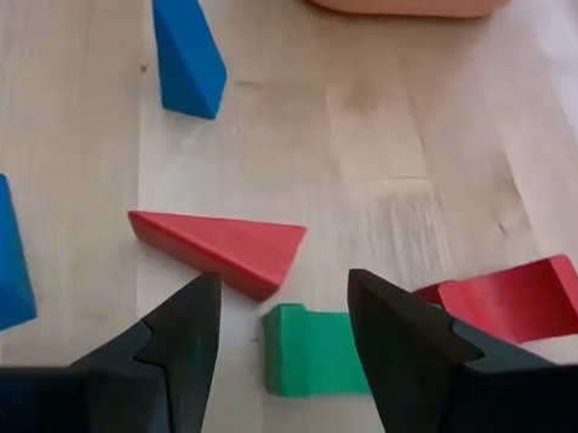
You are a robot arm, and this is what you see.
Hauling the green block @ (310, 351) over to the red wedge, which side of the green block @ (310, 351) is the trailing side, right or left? right
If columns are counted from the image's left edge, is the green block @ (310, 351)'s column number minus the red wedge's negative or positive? positive
